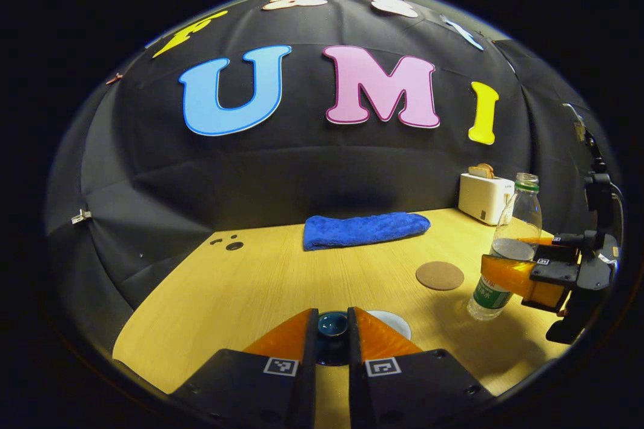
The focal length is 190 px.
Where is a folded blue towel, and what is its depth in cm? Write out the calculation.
Position in the image: (365, 229)
Edge pixels: (303, 233), (429, 228)
Apparent size = √((429 - 303)² + (233 - 228)²) = 126 px
True size ≈ 34.8 cm
Depth = focal length · true size / apparent size = 190 · 34.8 / 126 = 52.5 cm
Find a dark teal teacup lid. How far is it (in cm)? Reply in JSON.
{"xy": [331, 323], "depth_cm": 11.6}
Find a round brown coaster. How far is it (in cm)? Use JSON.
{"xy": [438, 276], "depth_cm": 31.2}
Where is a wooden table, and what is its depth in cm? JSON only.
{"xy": [255, 284], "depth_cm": 33.6}
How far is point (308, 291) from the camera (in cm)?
31.5
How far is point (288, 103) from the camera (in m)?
0.41
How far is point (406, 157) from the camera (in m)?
0.54
